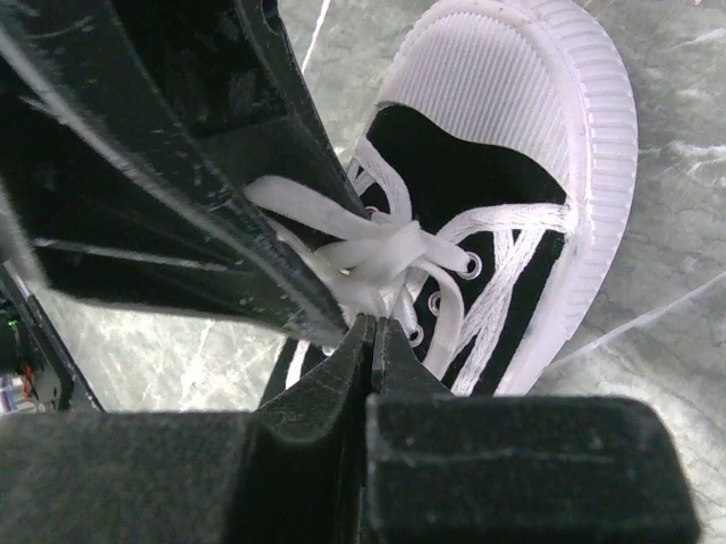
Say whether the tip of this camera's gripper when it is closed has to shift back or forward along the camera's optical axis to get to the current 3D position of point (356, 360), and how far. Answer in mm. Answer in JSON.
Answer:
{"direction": "back", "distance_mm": 40}

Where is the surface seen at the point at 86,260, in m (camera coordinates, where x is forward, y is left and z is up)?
(0.130, 0.070, 0.003)

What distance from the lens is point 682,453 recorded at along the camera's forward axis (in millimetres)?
154

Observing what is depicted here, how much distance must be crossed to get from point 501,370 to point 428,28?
0.363 ft

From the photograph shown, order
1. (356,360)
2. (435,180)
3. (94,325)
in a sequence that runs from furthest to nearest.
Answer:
1. (94,325)
2. (435,180)
3. (356,360)

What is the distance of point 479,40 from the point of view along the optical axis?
143 millimetres

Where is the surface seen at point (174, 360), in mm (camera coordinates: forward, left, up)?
(352, 131, -62)

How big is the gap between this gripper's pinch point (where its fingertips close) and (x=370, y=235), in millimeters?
29

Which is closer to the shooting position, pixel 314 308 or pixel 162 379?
pixel 314 308

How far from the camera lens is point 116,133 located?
0.291 ft

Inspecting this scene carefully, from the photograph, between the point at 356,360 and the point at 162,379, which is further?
the point at 162,379

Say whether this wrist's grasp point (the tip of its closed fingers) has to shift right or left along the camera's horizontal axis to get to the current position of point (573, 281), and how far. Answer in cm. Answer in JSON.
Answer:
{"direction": "right", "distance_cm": 5.8}

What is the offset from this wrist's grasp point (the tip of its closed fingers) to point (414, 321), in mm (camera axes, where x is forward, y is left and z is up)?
(12, -12, 2)

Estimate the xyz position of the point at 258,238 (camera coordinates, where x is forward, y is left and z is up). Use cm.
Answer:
(11.7, 2.4, 0.8)

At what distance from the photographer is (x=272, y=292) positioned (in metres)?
0.135

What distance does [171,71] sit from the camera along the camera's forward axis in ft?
0.386

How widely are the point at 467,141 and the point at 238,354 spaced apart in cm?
20.6

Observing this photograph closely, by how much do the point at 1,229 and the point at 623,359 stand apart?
0.597ft

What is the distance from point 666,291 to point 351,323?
103 millimetres

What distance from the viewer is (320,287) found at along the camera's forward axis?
13.4 centimetres

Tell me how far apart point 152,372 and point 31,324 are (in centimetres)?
20.9

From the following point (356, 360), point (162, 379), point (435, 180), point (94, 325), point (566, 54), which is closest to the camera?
point (356, 360)

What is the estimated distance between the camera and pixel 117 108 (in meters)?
0.088

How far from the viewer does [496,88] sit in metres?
0.142

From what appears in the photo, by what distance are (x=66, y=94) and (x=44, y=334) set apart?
19.50 inches

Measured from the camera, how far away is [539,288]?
0.143 m
